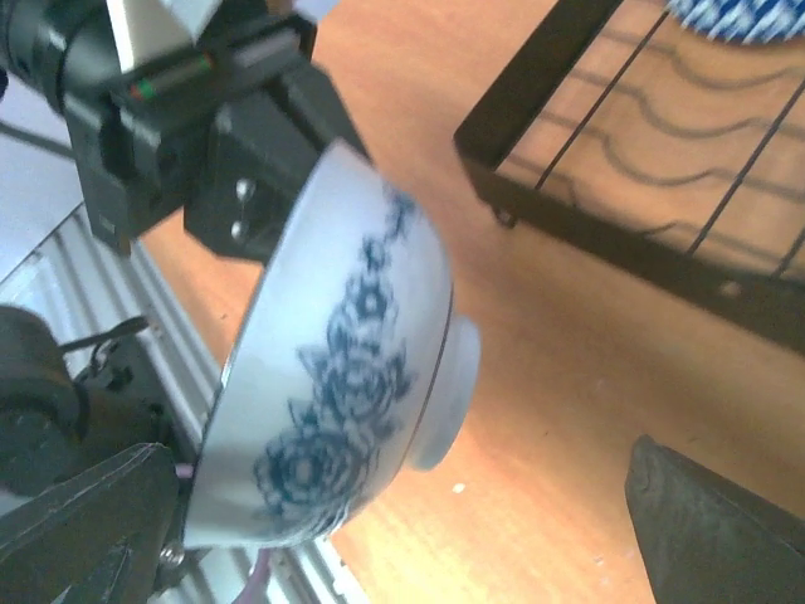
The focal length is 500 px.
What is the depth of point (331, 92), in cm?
17.4
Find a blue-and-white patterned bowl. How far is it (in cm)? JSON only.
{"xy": [347, 383], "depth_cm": 10.0}
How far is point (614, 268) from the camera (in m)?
0.28
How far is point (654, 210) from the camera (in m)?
0.28
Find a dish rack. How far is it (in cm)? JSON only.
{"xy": [642, 139], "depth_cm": 30.4}
